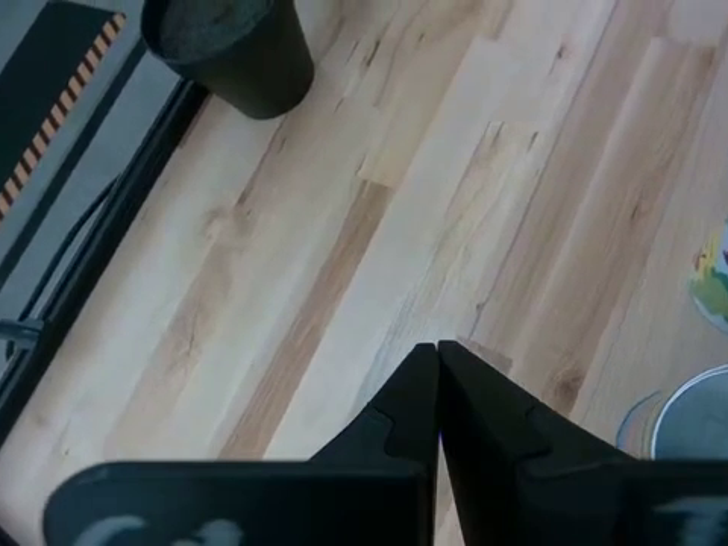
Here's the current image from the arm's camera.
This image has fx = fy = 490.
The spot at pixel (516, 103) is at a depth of 37 cm.
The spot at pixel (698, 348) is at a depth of 25 cm.
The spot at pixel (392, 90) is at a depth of 42 cm.
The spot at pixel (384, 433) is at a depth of 6 cm.
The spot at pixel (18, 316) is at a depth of 44 cm.
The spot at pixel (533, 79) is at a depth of 38 cm.
